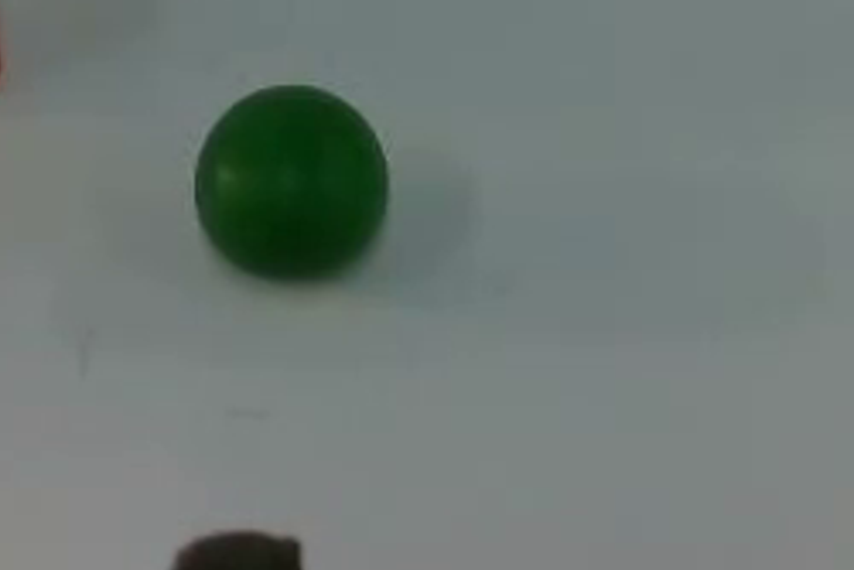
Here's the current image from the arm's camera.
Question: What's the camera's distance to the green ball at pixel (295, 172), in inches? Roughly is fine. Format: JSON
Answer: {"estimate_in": 18}

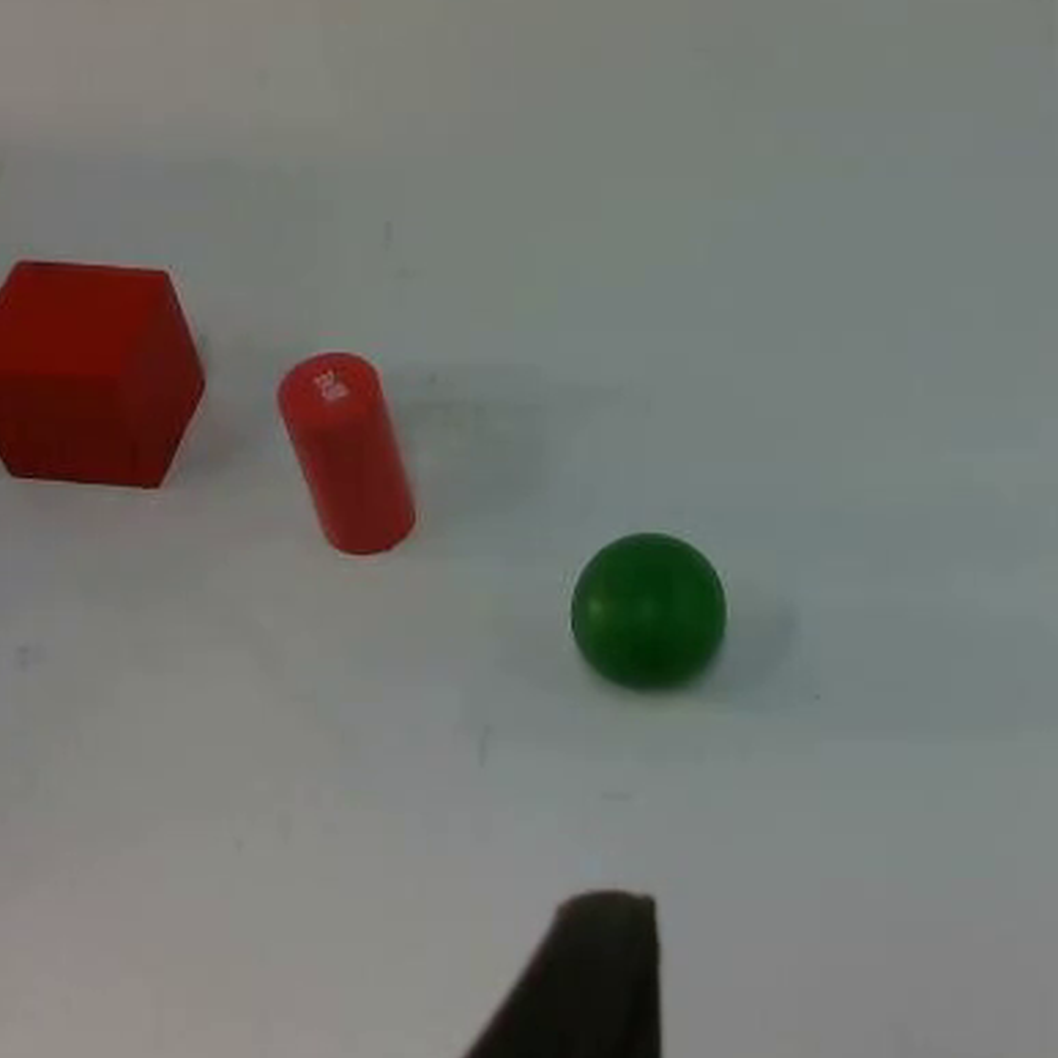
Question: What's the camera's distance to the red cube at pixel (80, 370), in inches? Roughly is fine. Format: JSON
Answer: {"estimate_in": 19}

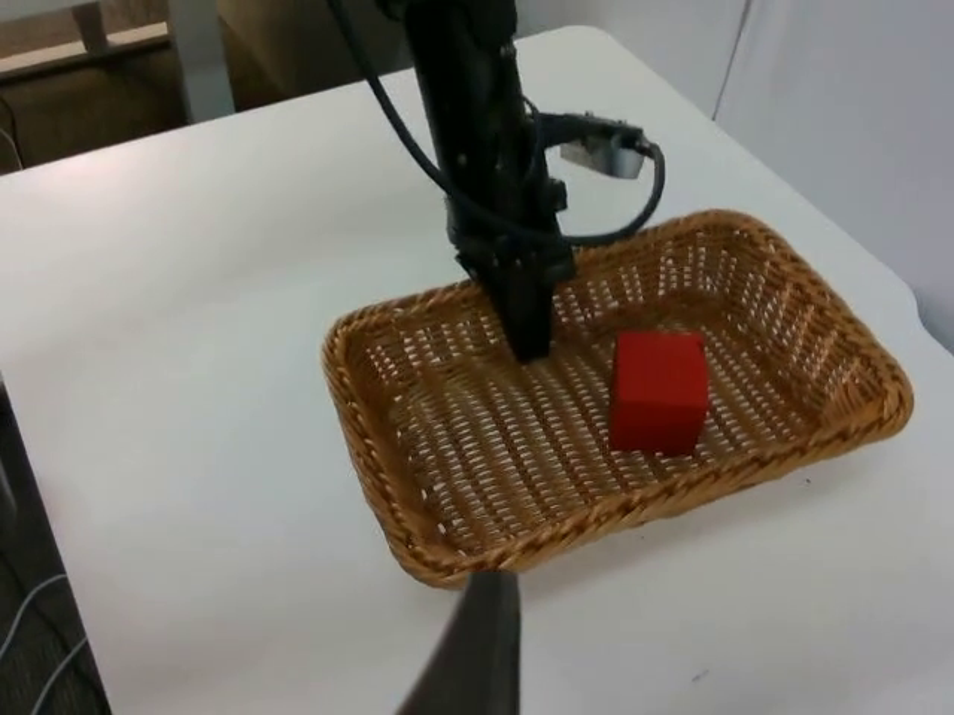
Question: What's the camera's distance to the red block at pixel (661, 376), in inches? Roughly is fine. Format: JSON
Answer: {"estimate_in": 23}

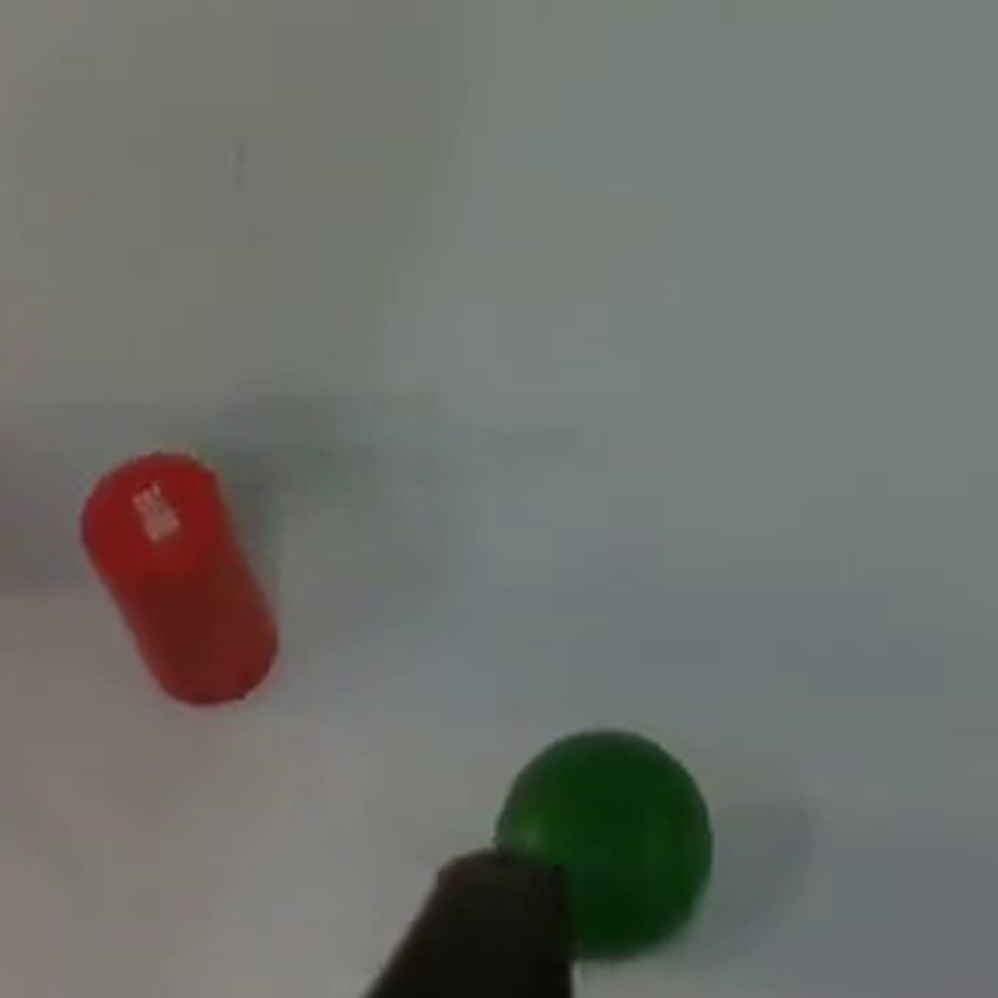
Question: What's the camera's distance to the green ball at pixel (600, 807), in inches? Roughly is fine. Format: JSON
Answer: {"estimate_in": 16}

